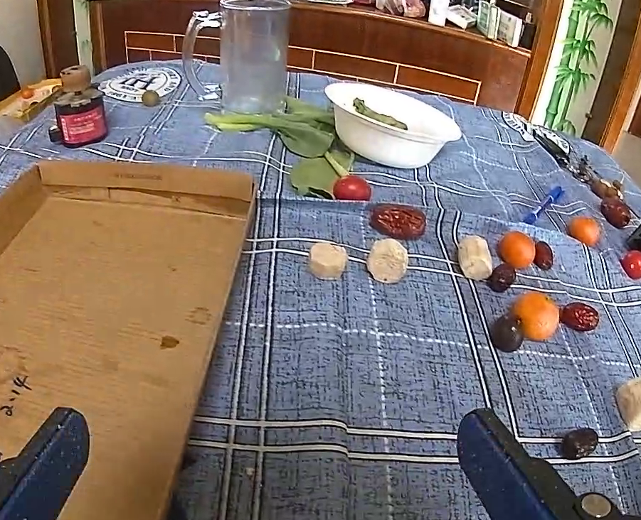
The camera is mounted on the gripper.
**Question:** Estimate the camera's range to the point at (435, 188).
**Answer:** About 42.9 cm.

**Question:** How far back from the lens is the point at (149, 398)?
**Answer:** About 21.5 cm.

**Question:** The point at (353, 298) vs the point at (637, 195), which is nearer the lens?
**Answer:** The point at (353, 298).

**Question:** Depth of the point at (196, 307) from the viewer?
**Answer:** About 27.2 cm.

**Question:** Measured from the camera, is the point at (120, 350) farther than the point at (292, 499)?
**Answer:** Yep.

